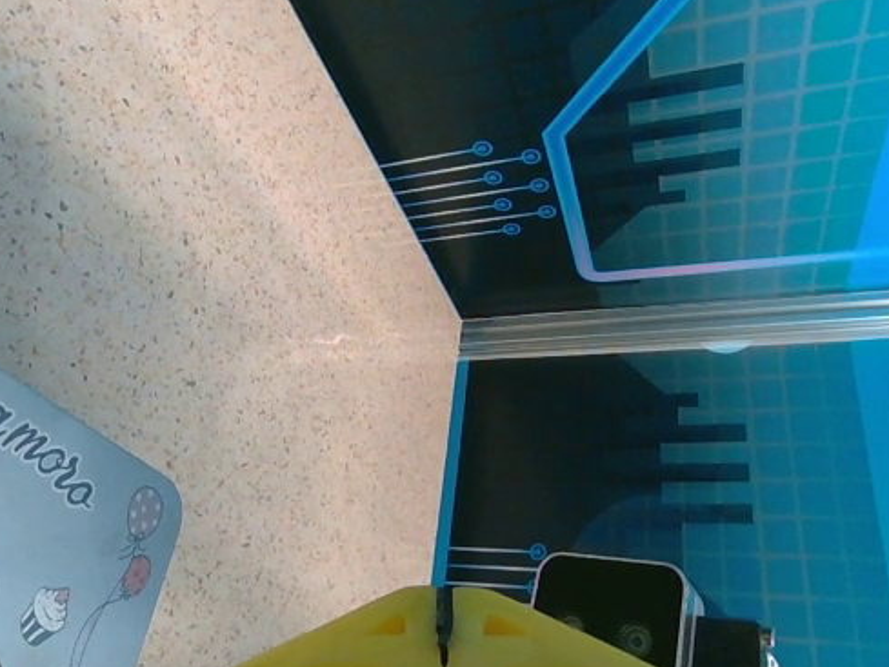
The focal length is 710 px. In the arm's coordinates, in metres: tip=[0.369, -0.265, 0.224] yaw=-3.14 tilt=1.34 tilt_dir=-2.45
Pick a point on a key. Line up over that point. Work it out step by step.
Key: pixel (440, 622)
Going straight down, the gripper lands: left of the picture
Error right in the picture ≈ -0.014 m (measured parallel to the ground, though from here the point appears right of the landing spot)
Error up in the picture ≈ 0.003 m
Picture right, in the arm's axes = (cos(yaw), sin(yaw)) = (cos(-3.14), sin(-3.14)) = (-1.000, -0.002)
Picture up, in the arm's axes = (-sin(yaw), cos(yaw)) = (0.002, -1.000)
Move = error right × picture right + error up × picture up = -0.014 × (-1.000, -0.002) + 0.003 × (0.002, -1.000) = (0.014, -0.003) m
New position = tip + move = (0.369, -0.265) + (0.014, -0.003) = (0.383, -0.268) m
Distance to move = √(0.014² + (-0.003)²) = 0.014 m
Lined up to begin with (within 0.02 m)? 0.014 < 0.02, so yes
